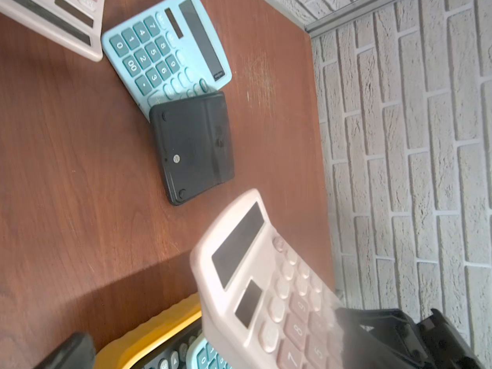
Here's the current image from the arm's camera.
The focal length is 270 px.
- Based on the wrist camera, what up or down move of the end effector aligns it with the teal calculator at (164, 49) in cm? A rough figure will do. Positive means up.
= +8
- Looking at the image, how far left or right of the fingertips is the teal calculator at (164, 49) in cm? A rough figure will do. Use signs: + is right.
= -7
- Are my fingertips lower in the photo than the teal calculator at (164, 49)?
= yes
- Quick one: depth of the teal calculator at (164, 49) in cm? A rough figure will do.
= 35
